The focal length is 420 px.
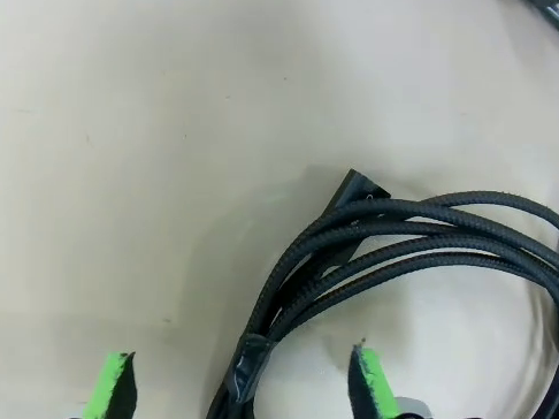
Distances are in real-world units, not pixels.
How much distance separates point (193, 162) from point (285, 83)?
0.044m

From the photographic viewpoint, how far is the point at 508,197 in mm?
136

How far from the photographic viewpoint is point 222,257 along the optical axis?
15.2 centimetres

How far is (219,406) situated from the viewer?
0.491ft

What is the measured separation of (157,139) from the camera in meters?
0.146

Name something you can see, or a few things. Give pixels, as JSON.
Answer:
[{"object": "braided black cord coil", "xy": [431, 259]}]

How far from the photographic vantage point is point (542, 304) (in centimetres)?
15.9

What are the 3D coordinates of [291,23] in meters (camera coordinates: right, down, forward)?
(0.005, -0.068, 0.142)

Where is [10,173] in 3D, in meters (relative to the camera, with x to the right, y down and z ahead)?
(-0.109, -0.017, 0.145)

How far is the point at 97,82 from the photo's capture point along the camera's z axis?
0.142m

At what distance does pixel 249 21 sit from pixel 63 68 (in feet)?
0.241

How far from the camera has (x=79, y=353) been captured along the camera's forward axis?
0.512 feet

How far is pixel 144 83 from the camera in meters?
0.143

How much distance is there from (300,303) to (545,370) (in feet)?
0.444

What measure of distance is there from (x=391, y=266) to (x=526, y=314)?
8.1cm
